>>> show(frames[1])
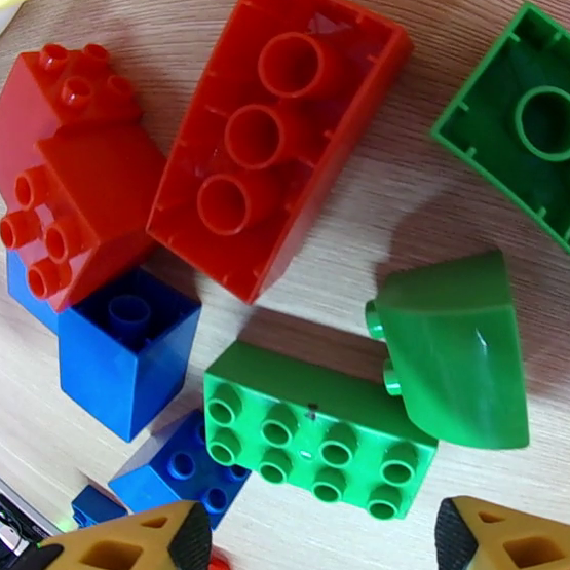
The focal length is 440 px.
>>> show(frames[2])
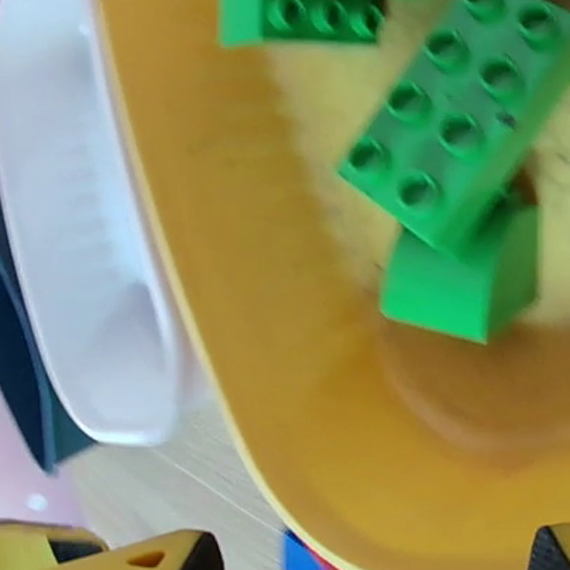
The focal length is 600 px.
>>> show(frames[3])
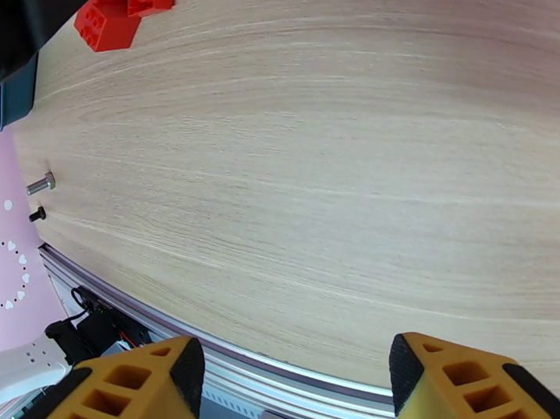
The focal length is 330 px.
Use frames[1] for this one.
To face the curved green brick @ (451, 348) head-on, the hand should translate 2.2 centimeters right and 4.4 centimeters up.
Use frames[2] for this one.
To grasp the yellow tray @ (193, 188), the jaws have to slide left.
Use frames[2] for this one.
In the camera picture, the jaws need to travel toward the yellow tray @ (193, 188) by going up.
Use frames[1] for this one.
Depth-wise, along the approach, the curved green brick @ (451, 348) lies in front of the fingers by 0.6 centimeters.
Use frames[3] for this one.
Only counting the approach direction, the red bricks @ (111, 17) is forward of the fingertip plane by 17.4 centimeters.
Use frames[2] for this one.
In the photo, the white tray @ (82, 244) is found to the left of the gripper.
